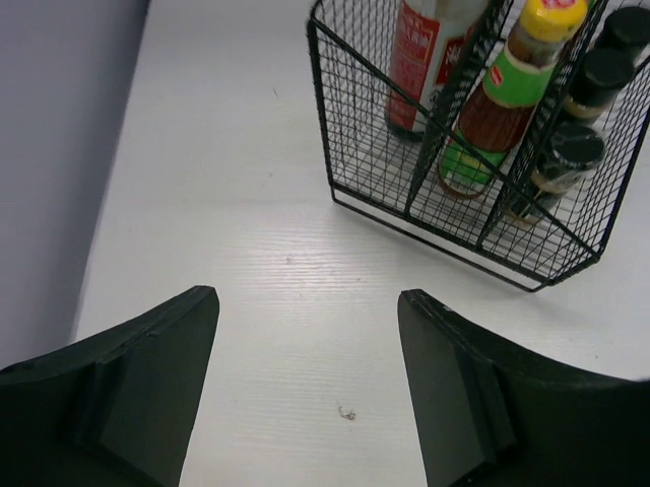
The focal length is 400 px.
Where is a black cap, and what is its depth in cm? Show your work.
Pixel: (605, 70)
Endpoints: (579, 67), (622, 88)
Size in pixels = sqrt((622 - 579)^2 + (88 - 67)^2) = 48 px
True size: about 3.5 cm
Depth = focal length * true size / size in pixels = 400 * 3.5 / 48 = 29.2 cm
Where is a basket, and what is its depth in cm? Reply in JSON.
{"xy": [382, 175], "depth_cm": 43.3}
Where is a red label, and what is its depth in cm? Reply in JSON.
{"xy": [416, 35], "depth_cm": 28.4}
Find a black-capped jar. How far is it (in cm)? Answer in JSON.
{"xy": [574, 151], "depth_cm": 27.5}
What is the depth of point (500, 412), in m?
0.066
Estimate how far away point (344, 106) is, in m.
0.474
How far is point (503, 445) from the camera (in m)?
0.065
